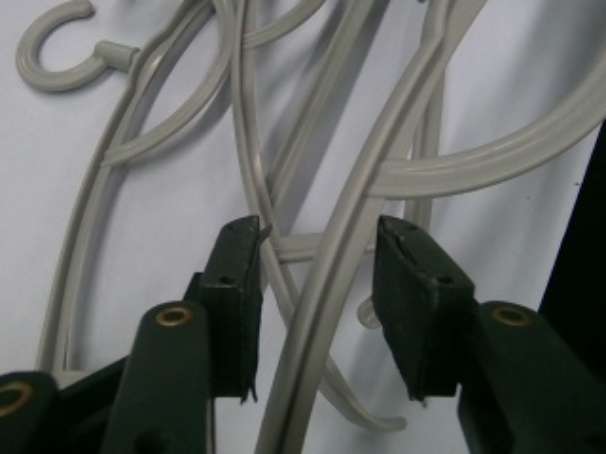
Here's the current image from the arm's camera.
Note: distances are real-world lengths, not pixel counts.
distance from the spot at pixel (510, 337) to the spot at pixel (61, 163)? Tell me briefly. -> I'd say 21.6 centimetres.
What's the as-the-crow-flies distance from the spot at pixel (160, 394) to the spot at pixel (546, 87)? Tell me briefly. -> Somewhere around 21.7 centimetres.
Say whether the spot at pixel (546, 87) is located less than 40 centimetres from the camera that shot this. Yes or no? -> yes
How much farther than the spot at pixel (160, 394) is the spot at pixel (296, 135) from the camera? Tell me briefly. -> Roughly 12.8 centimetres.
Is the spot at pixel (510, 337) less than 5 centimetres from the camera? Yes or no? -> no
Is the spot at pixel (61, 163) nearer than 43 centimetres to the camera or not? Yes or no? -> yes
